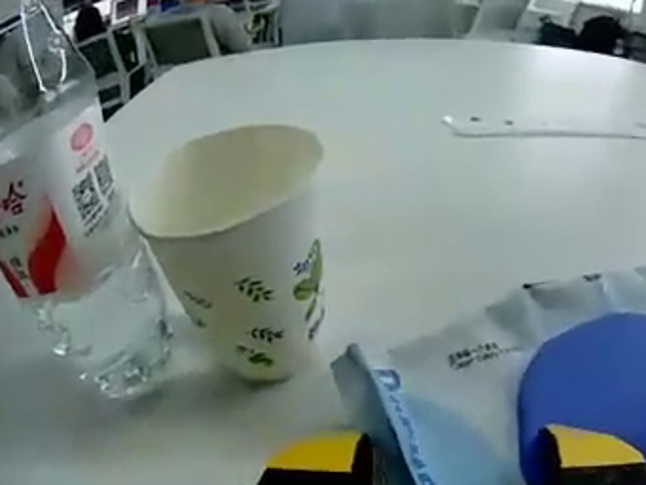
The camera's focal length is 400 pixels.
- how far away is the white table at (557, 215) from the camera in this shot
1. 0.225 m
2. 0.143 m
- 1.
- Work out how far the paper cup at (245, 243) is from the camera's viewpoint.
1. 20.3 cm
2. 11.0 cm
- 2.
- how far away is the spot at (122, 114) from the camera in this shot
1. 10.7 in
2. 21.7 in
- 2.
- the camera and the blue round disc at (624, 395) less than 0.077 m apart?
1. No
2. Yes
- 1.
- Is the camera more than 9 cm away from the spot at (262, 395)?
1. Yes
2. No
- 1.
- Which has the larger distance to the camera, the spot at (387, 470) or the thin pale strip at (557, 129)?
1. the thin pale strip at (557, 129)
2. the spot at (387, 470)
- 1.
